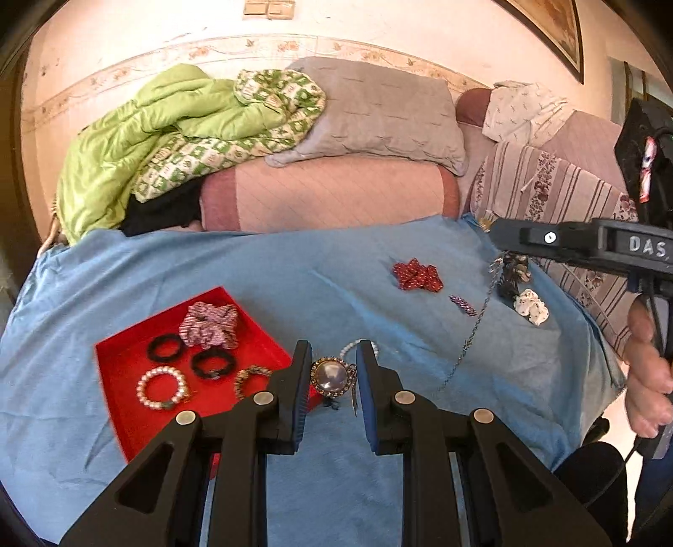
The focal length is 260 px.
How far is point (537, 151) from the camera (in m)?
0.502
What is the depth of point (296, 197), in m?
0.635
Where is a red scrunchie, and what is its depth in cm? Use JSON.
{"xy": [417, 276], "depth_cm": 46.7}
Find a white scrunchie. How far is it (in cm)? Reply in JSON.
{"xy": [530, 306], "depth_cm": 41.2}
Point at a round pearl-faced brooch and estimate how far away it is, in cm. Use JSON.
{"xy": [331, 376], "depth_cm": 11.4}
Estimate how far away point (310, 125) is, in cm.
57.8
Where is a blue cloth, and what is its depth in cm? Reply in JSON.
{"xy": [294, 285], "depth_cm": 46.2}
